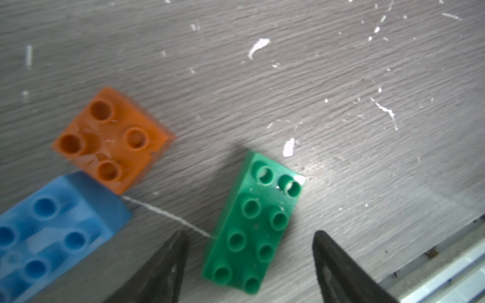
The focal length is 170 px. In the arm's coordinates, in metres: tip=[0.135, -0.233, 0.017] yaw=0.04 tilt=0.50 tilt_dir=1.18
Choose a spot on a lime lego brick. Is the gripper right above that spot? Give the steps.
Lime lego brick: pixel (258, 208)
Spot straight below the gripper: (246, 241)
Error right in the image ≈ 0.002 m
Error up in the image ≈ 0.023 m
Image right, in the arm's axes = (cos(yaw), sin(yaw)) = (cos(0.04), sin(0.04)) = (0.999, 0.040)
Image up, in the arm's axes = (-sin(yaw), cos(yaw)) = (-0.040, 0.999)
Move = error right * image right + error up * image up = 0.002 * (0.999, 0.040) + 0.023 * (-0.040, 0.999) = (0.001, 0.023) m
New position = tip + move = (0.135, -0.233) + (0.001, 0.023) = (0.136, -0.210) m
Length of the move = sqrt(0.001^2 + 0.023^2) = 0.023 m
Lined up (within 0.02 m)? 0.023 >= 0.02, so no
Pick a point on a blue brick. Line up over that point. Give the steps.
Blue brick: pixel (71, 216)
Spot straight below the gripper: (246, 241)
Error right in the image ≈ -0.077 m
Error up in the image ≈ 0.024 m
Image right, in the arm's axes = (cos(yaw), sin(yaw)) = (cos(0.04), sin(0.04)) = (0.999, 0.040)
Image up, in the arm's axes = (-sin(yaw), cos(yaw)) = (-0.040, 0.999)
Move = error right * image right + error up * image up = -0.077 * (0.999, 0.040) + 0.024 * (-0.040, 0.999) = (-0.078, 0.021) m
New position = tip + move = (0.135, -0.233) + (-0.078, 0.021) = (0.057, -0.212) m
Length of the move = sqrt((-0.078)^2 + 0.021^2) = 0.081 m
Lined up to begin with (within 0.02 m)? 0.081 >= 0.02, so no
